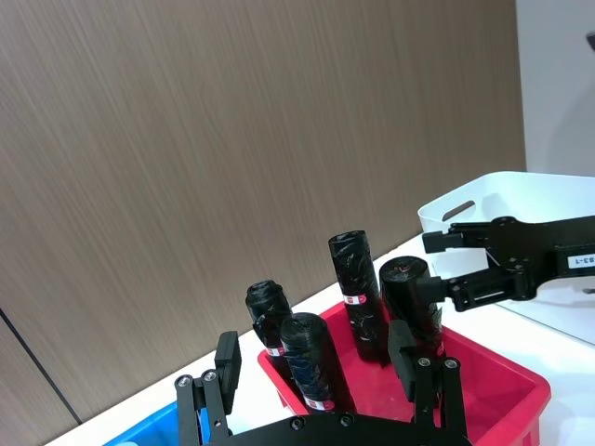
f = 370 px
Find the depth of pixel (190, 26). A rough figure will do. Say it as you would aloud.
Forty-eight centimetres.

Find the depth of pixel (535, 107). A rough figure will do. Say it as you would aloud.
Seventy-nine centimetres.

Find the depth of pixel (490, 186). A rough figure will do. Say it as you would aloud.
Sixty-two centimetres.

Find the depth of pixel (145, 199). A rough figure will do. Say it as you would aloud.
Fifty centimetres.

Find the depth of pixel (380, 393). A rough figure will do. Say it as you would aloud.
Forty-two centimetres.

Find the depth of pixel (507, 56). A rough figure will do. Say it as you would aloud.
Seventy-six centimetres.

